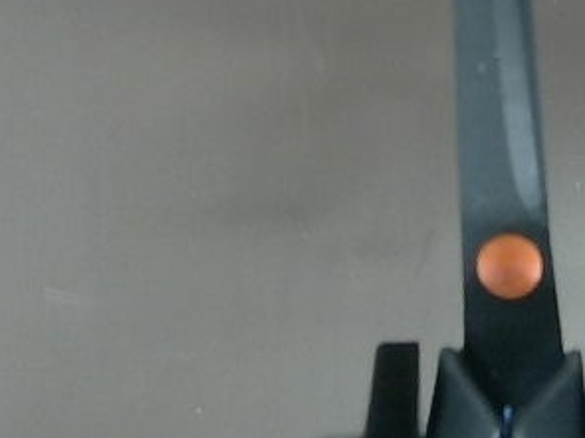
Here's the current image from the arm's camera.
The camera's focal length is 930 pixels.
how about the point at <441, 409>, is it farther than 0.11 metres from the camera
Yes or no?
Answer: yes
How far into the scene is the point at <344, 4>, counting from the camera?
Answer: 0.361 metres
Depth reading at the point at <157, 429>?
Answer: 0.422 metres
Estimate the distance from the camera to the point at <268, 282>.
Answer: 0.396 metres
